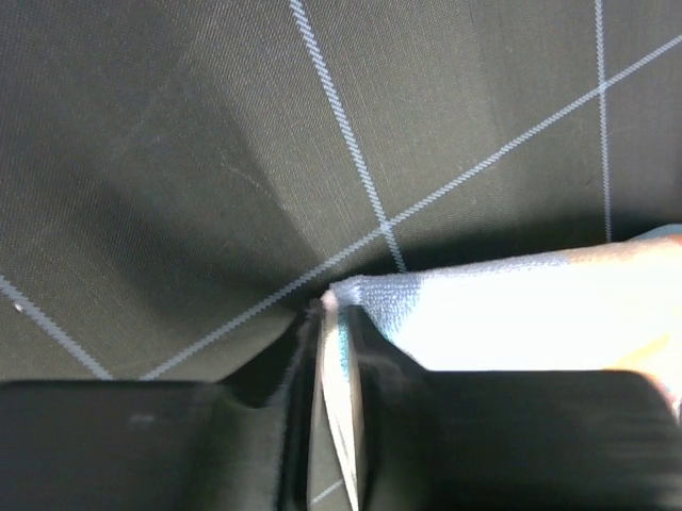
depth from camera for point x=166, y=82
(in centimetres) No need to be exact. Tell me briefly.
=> Point x=166, y=82 appears at a camera distance of 11cm.
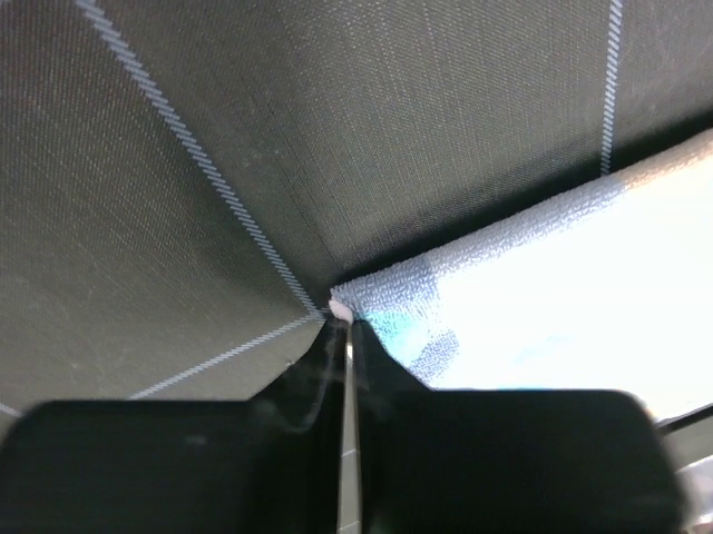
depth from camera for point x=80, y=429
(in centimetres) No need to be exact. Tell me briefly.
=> Point x=80, y=429 appears at a camera distance of 3cm.
